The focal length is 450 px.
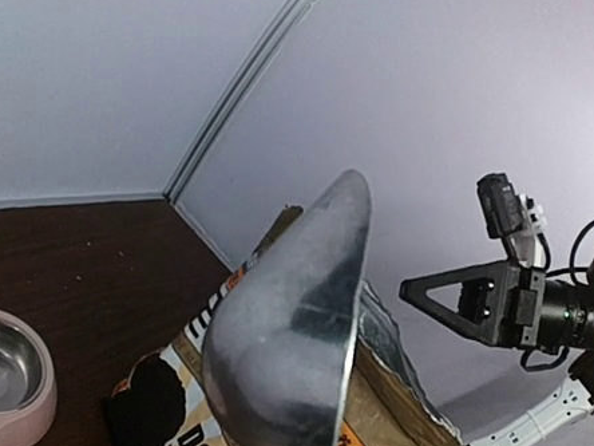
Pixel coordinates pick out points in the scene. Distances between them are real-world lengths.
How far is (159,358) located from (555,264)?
24.68 inches

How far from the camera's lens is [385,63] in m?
0.779

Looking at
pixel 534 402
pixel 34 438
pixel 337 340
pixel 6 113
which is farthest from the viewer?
pixel 534 402

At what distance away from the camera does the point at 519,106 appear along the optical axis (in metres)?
0.676

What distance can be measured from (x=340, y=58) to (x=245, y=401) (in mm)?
814

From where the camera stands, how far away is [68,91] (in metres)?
0.606

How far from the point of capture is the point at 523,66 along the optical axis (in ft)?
2.189

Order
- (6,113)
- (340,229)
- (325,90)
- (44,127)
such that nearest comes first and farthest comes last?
(340,229), (6,113), (44,127), (325,90)

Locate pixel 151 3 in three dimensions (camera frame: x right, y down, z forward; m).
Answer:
(-0.224, -0.334, 0.612)

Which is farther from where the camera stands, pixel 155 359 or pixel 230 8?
pixel 230 8

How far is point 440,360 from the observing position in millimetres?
766

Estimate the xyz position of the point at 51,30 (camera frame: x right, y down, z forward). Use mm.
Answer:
(-333, -261, 513)

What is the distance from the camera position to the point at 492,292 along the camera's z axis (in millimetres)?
321

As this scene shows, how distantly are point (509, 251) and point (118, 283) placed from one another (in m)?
0.549

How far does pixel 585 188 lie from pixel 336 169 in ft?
1.471

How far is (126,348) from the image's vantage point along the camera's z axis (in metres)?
0.559

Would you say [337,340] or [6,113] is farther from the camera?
[6,113]

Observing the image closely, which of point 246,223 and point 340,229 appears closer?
point 340,229

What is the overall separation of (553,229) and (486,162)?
0.161 metres

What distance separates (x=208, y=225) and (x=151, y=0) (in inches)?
19.81

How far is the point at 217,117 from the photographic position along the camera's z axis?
0.924 metres

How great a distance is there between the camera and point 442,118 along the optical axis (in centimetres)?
74.0

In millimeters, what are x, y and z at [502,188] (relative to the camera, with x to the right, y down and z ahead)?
(169, -30, 346)
